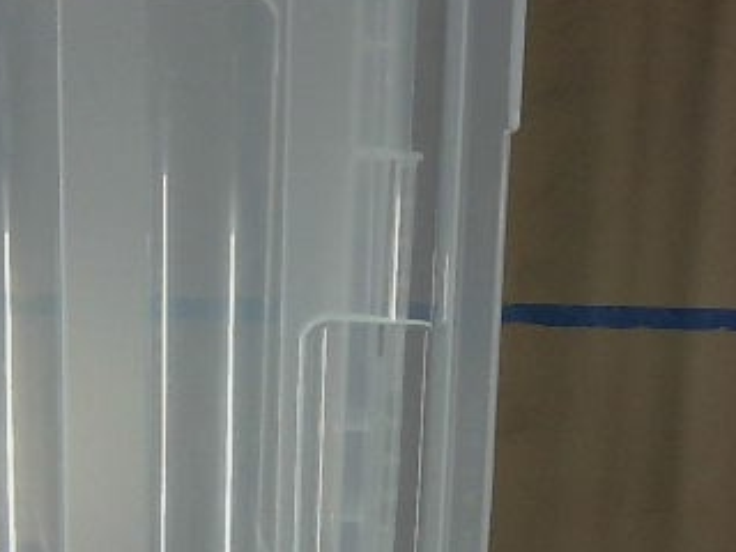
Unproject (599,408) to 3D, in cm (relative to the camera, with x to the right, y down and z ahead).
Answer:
(10.5, 6.0, 48.5)

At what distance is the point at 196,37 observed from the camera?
1.331 ft

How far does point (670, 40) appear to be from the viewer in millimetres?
464

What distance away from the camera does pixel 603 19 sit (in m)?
0.46

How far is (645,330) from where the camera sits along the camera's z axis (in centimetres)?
48.1

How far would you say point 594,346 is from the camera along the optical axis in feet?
1.58

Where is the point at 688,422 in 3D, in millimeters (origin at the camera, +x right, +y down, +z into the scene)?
(146, 67, 486)

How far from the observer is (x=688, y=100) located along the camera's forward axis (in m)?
0.47

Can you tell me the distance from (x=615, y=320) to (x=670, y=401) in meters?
0.05

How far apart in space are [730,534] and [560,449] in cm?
9.0

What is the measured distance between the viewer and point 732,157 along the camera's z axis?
1.544ft

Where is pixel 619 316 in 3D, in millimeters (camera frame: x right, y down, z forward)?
(113, 18, 480)

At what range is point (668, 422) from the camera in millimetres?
486

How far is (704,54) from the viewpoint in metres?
0.47
